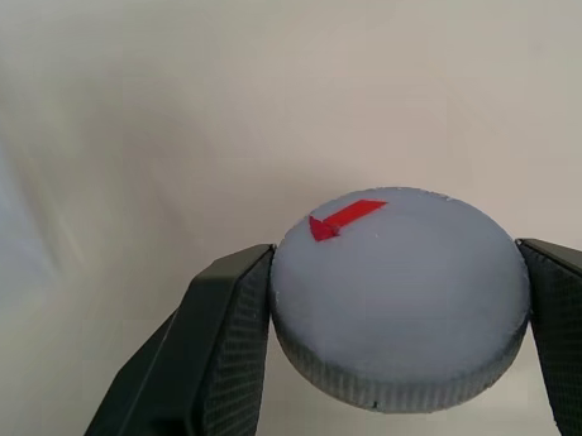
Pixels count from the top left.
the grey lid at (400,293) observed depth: 0.087 m
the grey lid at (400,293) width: 0.046 m
